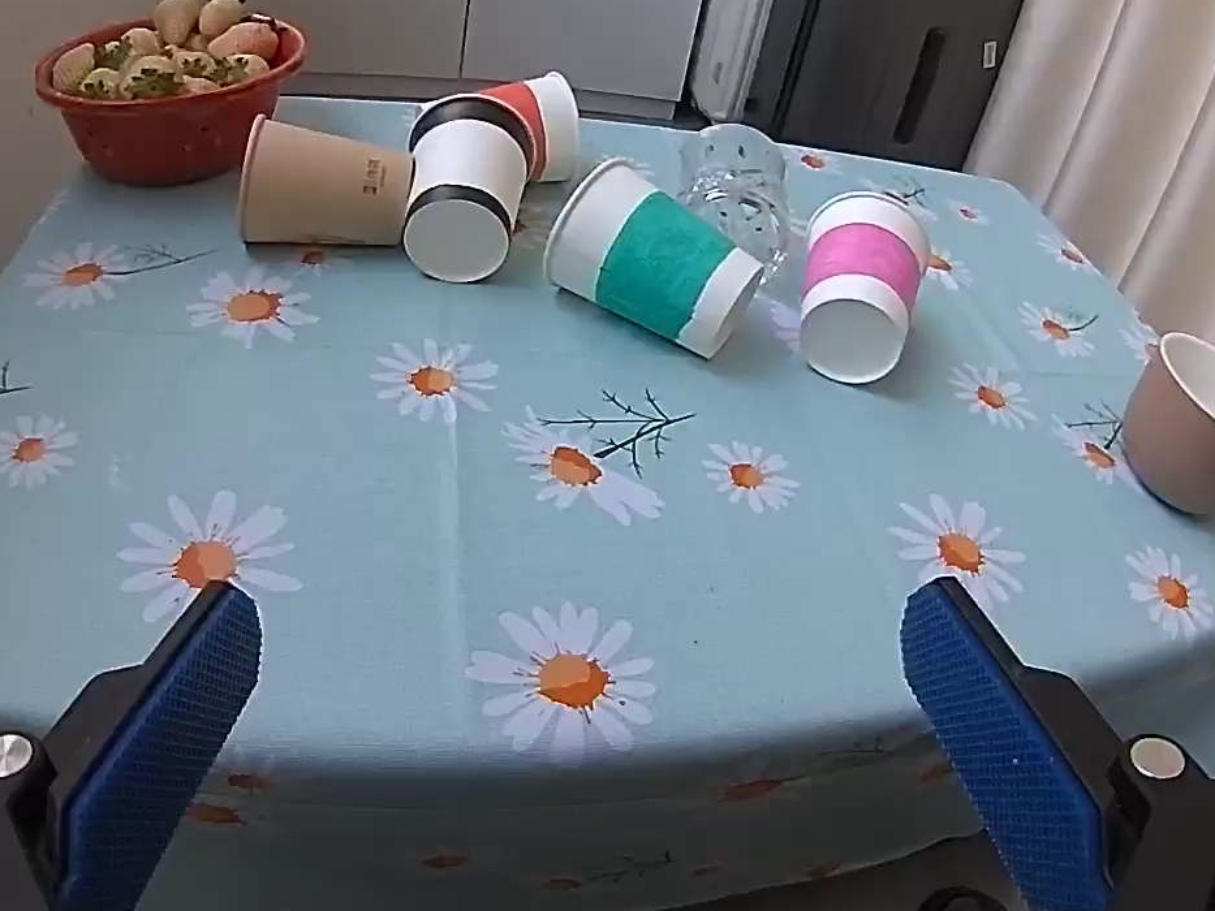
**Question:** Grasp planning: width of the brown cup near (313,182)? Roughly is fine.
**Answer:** Roughly 6cm.

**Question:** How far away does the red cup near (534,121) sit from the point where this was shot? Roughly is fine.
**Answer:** Roughly 47cm.

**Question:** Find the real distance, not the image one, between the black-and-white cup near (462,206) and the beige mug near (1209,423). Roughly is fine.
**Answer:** Roughly 40cm.

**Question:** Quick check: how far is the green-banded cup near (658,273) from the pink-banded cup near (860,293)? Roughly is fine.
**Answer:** Roughly 10cm.

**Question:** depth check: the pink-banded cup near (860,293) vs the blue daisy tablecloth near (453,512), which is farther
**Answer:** The pink-banded cup.

